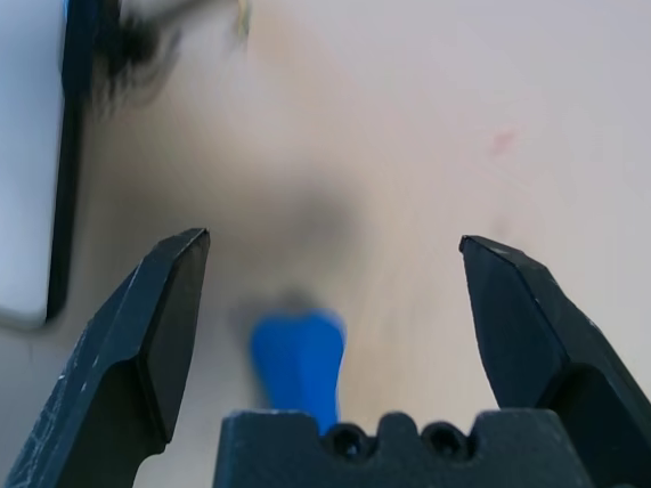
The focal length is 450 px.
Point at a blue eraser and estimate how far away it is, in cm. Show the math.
Pixel: (296, 365)
Edge pixels: (254, 371), (339, 371)
Size in pixels = 339 − 254 = 85 px
Physical size ≈ 2.8 cm
Depth = focal length × physical size ÷ size in pixels = 450 × 2.8 ÷ 85 = 14.8 cm
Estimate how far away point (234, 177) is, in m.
0.154
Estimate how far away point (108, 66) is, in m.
0.134
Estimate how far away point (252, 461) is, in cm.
6.1
